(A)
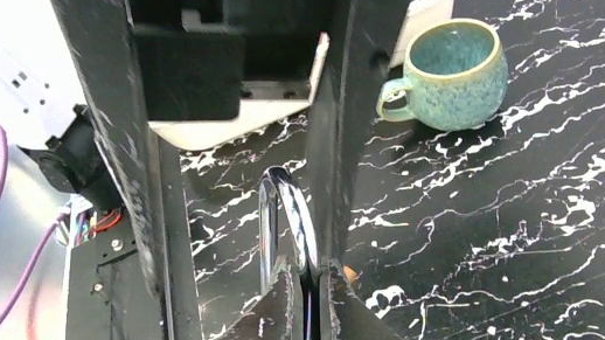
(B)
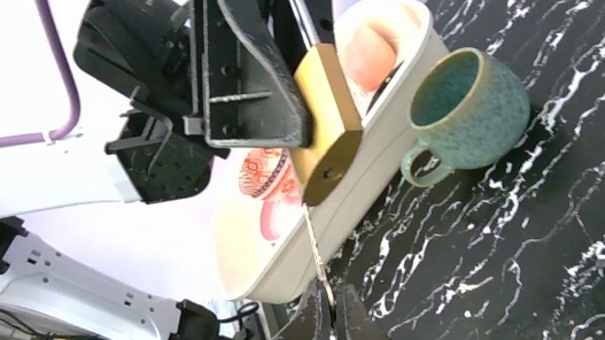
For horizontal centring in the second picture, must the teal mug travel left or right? left
